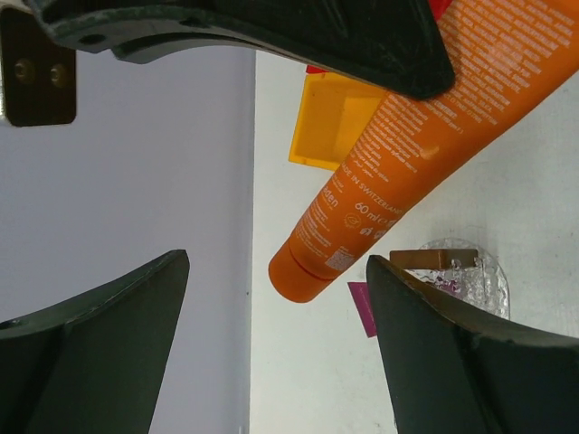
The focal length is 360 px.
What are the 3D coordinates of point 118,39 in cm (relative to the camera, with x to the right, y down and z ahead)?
(-5.3, -5.7, 11.1)

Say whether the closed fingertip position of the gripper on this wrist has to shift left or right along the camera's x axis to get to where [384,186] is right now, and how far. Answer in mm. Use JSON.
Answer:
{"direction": "right", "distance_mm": 39}

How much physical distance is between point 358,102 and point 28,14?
431 mm

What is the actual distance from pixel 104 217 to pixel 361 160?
0.526m

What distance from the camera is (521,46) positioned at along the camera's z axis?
3.86 inches

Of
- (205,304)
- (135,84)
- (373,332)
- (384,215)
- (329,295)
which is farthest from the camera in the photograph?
(205,304)

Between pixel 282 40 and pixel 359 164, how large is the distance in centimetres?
5.0

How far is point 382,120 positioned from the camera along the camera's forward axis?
123 mm

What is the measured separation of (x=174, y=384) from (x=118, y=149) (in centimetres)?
41.2

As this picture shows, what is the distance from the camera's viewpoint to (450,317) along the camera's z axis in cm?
8.1

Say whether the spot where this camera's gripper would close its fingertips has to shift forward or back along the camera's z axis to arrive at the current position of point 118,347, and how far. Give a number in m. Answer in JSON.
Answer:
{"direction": "back", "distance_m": 0.058}

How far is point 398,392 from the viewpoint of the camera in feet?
0.348

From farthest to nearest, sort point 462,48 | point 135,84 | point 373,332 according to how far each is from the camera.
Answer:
point 135,84 > point 373,332 > point 462,48

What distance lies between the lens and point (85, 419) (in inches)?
3.10

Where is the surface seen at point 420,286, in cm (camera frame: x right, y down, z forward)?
(3.9, 1.9, 10.4)

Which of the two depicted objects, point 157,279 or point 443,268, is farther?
point 443,268

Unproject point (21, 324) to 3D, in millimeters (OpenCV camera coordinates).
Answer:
(-56, 22, 74)

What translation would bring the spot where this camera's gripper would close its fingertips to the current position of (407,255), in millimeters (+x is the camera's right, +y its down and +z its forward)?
(121, 16, 196)

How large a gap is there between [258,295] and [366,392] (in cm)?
26.5

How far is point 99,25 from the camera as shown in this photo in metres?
0.098

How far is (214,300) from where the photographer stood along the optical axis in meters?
0.679

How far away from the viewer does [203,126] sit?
26.58 inches

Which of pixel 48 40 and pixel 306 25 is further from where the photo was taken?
pixel 48 40

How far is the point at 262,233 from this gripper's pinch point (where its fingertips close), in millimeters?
514

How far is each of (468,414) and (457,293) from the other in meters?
0.337

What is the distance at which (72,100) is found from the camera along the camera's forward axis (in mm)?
154

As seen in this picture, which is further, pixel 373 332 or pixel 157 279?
pixel 373 332
